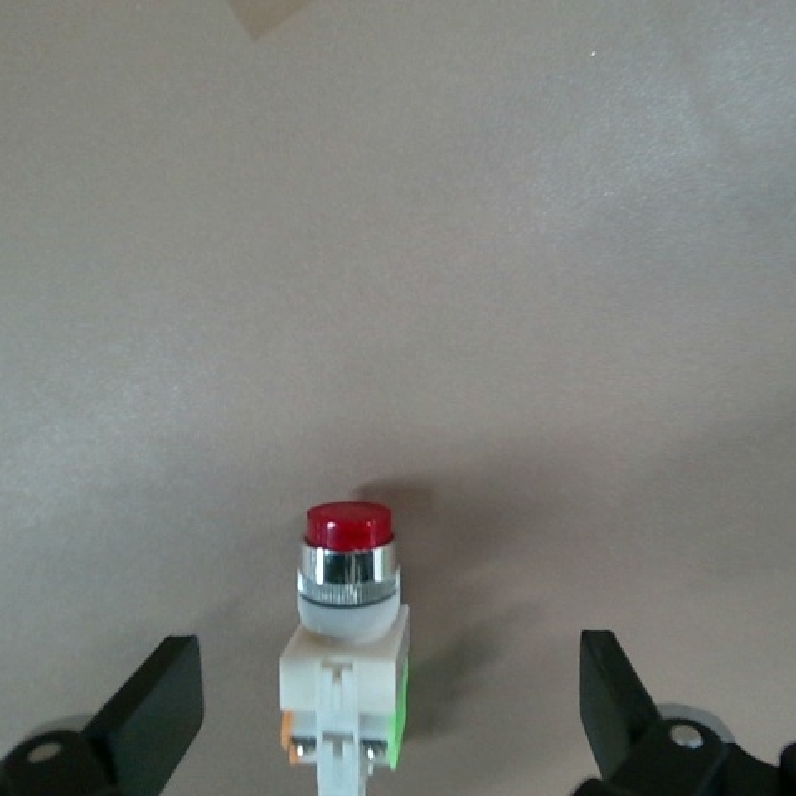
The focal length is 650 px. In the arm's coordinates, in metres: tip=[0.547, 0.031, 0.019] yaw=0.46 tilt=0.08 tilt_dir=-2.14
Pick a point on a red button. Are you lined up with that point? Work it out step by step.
Red button: at (347, 639)
Spot straight below the gripper: (397, 635)
Error right in the image: about -0.012 m
Error up in the image: about 0.000 m
Image right, in the arm's axes = (cos(yaw), sin(yaw)) = (cos(0.46), sin(0.46)) = (0.896, 0.444)
Image up, in the arm's axes = (-sin(yaw), cos(yaw)) = (-0.444, 0.896)
Move = error right * image right + error up * image up = -0.012 * (0.896, 0.444) + 0.000 * (-0.444, 0.896) = (-0.011, -0.005) m
New position = tip + move = (0.547, 0.031) + (-0.011, -0.005) = (0.536, 0.026) m
Length of the move = sqrt((-0.011)^2 + (-0.005)^2) = 0.012 m
Lined up (within 0.02 m)? 0.012 < 0.02, so yes
